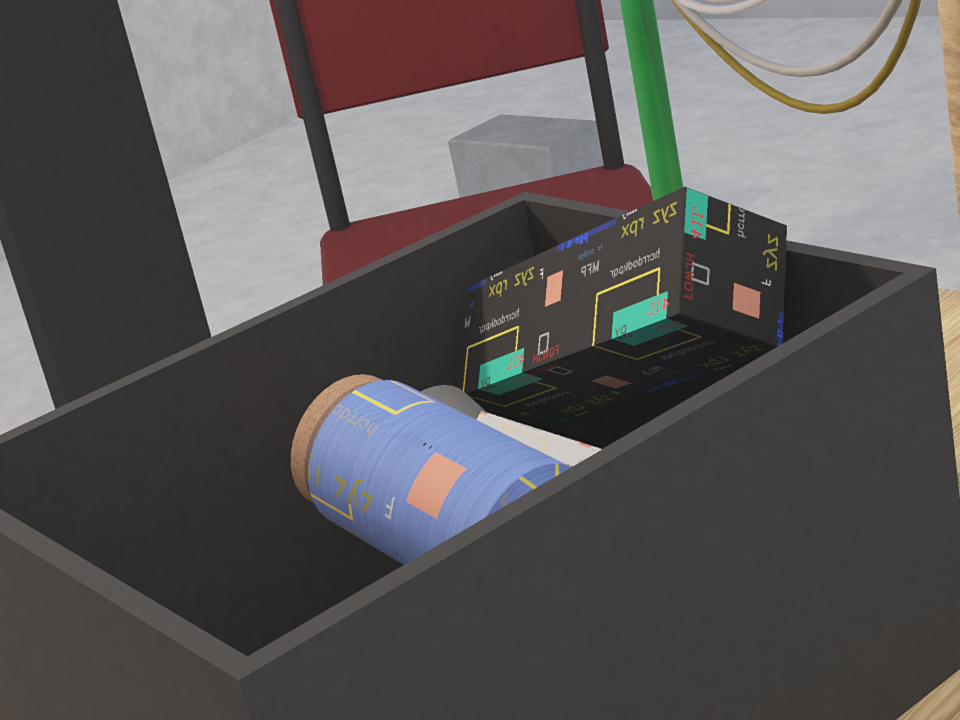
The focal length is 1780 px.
<question>how far away is the box at (x=627, y=309) from the camera in this shot
Round it. Reply in plain English.</question>
<answer>The depth is 0.88 m.</answer>
<question>How far is the jar at (x=406, y=465) from me, looking through this camera? Round it. Reply in plain English.</question>
<answer>Close to 0.82 m.</answer>
<question>Could you estimate how far pixel (x=384, y=45) is from the camera? Round it. Reply in plain English.</question>
<answer>Maybe 2.32 m.</answer>
